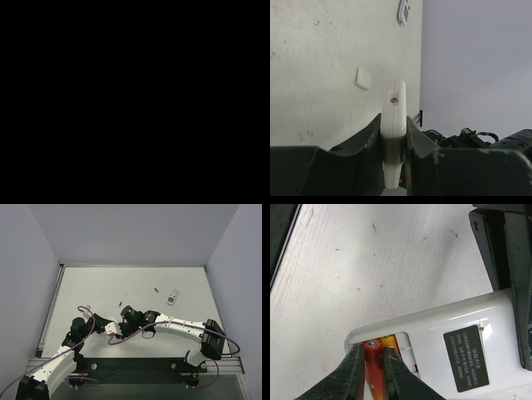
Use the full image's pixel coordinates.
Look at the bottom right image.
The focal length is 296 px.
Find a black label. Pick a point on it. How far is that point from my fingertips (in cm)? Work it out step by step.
Where the fingertips would meet: at (372, 355), depth ~ 14.9 cm
Black label: at (468, 360), depth ~ 14.8 cm
Forward = object depth - fingertip depth = 14.8 - 14.9 = -0.1 cm
Right of the fingertips ~ 4.8 cm
Down from the fingertips ~ 0.2 cm
Straight-line distance = sqrt(forward**2 + right**2 + down**2) = sqrt((-0.1)**2 + 4.8**2 + 0.2**2) = 4.8 cm
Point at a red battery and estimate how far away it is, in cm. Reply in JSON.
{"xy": [374, 377], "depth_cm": 14.8}
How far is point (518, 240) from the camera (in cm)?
11.4
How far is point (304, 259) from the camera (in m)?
0.261
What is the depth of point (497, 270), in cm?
14.8
